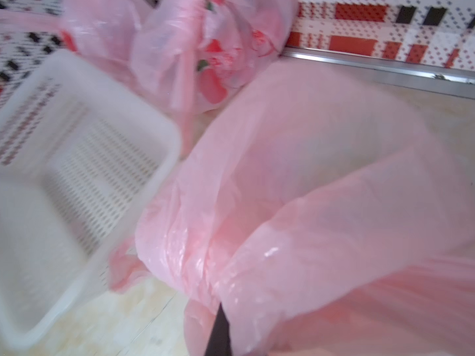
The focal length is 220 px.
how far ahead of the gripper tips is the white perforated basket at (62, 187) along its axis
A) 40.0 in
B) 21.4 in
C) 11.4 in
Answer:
C) 11.4 in
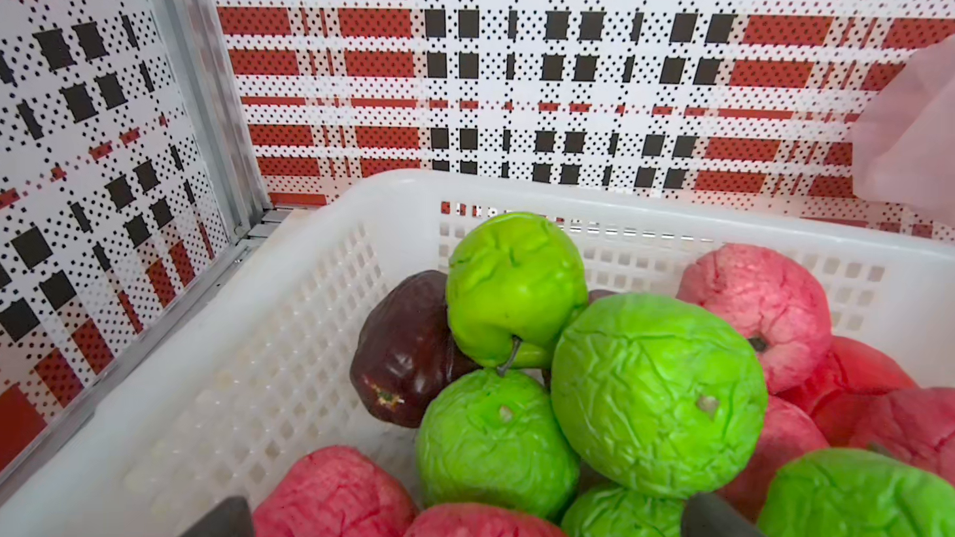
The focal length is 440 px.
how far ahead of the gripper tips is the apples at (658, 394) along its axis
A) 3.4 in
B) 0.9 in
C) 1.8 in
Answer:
C) 1.8 in
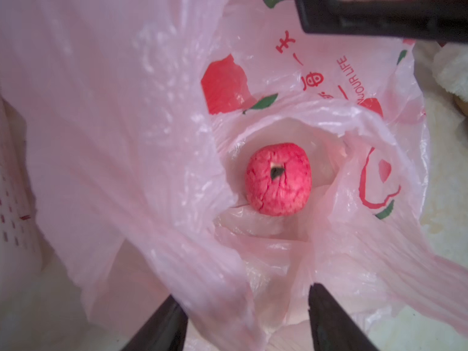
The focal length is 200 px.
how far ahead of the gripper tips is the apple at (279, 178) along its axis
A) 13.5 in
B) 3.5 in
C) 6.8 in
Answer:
B) 3.5 in
